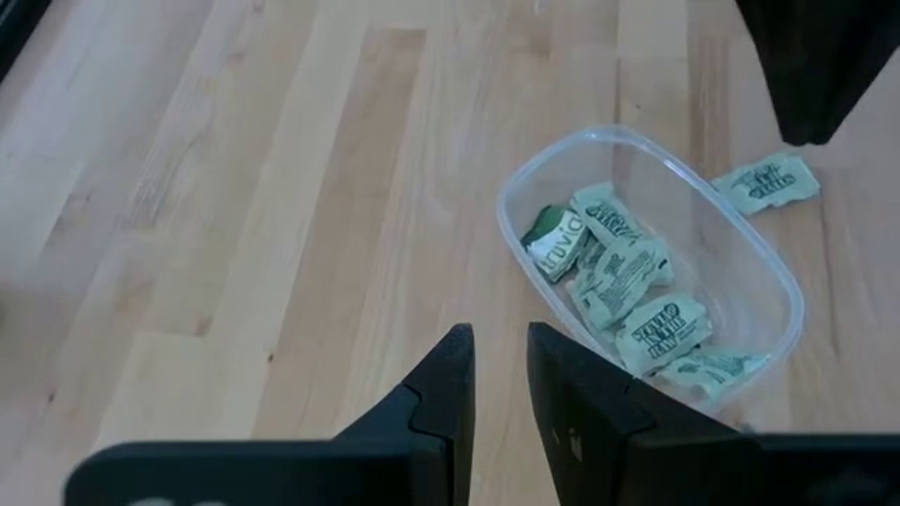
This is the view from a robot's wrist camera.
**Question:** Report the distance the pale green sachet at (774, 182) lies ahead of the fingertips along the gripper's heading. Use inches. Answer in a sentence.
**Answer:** Counting only the direction the gripper points, the pale green sachet at (774, 182) is ahead of the jaw tips by 6.7 inches.

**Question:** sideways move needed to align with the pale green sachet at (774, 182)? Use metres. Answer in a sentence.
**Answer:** I need to move sideways to line up with the pale green sachet at (774, 182), and the move is 0.179 metres right.

